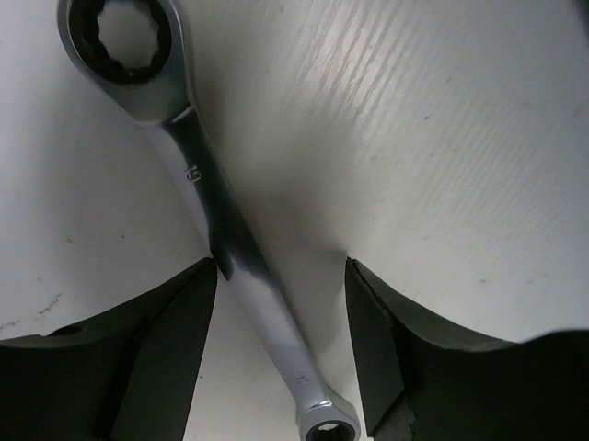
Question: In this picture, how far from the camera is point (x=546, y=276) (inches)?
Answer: 6.4in

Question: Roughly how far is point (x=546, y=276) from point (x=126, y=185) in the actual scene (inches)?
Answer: 7.3in

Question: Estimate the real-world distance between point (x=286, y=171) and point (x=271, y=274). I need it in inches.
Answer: 1.7in

